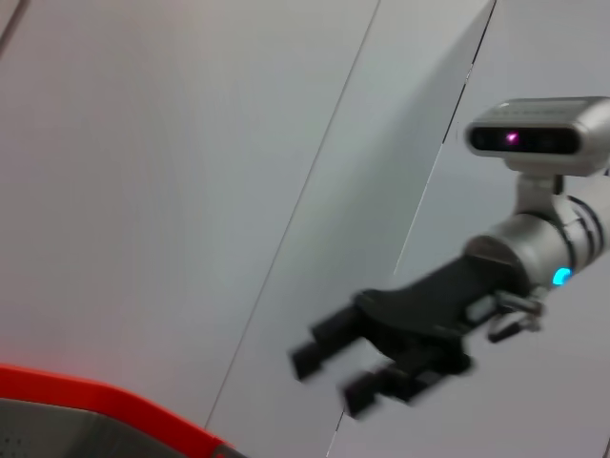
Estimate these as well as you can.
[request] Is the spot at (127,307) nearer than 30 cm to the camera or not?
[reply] no
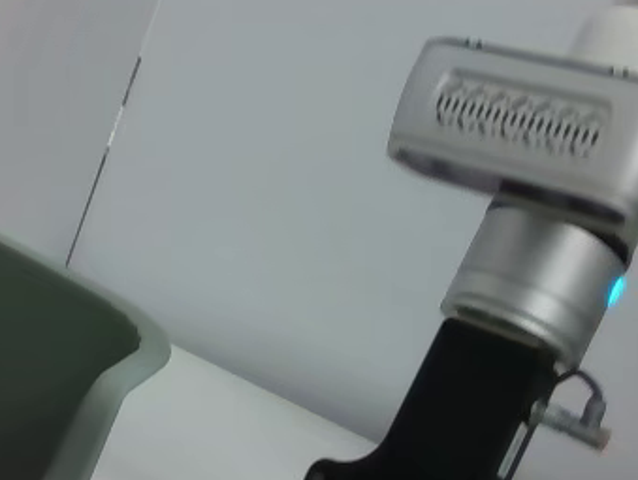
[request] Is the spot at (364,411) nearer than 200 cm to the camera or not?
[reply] yes
